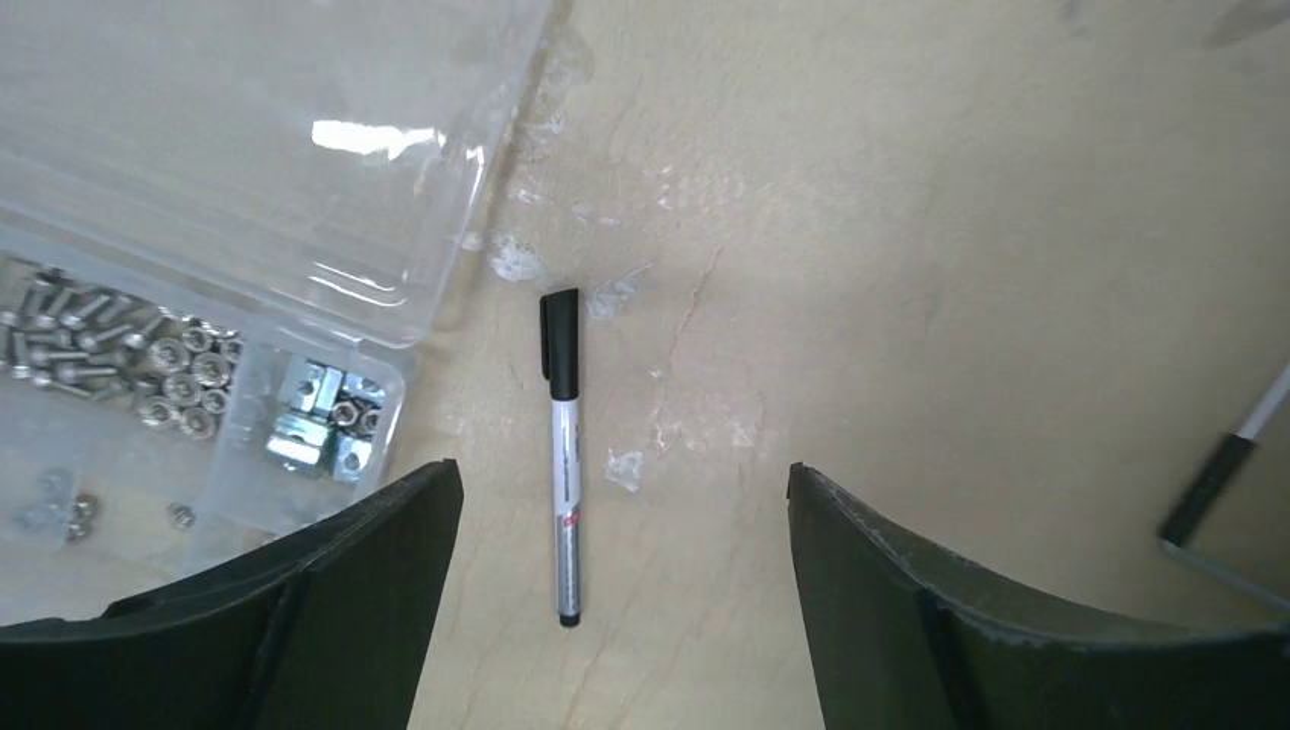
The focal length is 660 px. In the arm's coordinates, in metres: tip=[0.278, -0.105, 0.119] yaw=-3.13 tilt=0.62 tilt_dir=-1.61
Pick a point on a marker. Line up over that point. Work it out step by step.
Marker: pixel (565, 458)
Spot straight below the gripper: (620, 373)
Error right in the image ≈ -0.021 m
Error up in the image ≈ -0.032 m
Image right, in the arm's axes = (cos(yaw), sin(yaw)) = (cos(-3.13), sin(-3.13)) = (-1.000, -0.012)
Image up, in the arm's axes = (-sin(yaw), cos(yaw)) = (0.012, -1.000)
Move = error right × image right + error up × image up = -0.021 × (-1.000, -0.012) + (-0.032) × (0.012, -1.000) = (0.021, 0.032) m
New position = tip + move = (0.278, -0.105) + (0.021, 0.032) = (0.299, -0.073) m
Distance to move = √(0.021² + 0.032²) = 0.038 m
Lined up to begin with (within 0.02 m)? 0.038 ≥ 0.02, so no
